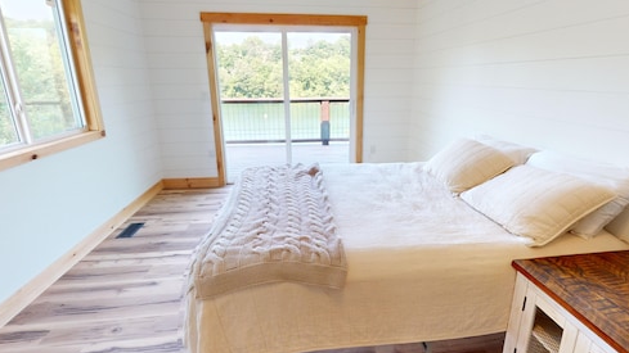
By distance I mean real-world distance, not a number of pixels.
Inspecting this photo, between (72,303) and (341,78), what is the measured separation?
340 cm

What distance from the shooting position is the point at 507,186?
1665 millimetres

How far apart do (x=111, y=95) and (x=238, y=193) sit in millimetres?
2000

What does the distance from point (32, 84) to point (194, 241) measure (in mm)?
1621

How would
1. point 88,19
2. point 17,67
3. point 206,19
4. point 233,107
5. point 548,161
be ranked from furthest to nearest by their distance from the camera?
point 233,107 > point 206,19 > point 88,19 > point 17,67 > point 548,161

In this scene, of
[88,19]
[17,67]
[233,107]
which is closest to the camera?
[17,67]

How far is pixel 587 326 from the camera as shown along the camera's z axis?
3.33 ft

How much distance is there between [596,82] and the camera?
61.6 inches

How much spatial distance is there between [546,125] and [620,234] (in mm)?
750

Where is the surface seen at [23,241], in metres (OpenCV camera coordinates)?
(-1.81, 0.40, 2.10)

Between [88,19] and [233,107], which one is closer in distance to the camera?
[88,19]

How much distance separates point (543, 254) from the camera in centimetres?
136

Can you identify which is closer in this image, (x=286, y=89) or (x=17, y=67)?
(x=17, y=67)

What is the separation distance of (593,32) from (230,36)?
11.3ft

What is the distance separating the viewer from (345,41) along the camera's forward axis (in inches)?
151

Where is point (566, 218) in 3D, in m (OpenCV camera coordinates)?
(1.13, 0.19, 1.37)

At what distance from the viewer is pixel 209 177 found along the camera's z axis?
13.4 ft

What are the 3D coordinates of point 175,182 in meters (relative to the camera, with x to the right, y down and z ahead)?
(-1.73, 0.06, 4.07)

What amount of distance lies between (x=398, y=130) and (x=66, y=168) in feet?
11.3

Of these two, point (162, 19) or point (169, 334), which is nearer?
point (169, 334)

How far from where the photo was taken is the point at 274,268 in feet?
4.09

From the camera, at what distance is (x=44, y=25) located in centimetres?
240

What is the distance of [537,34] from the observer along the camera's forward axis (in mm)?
1916
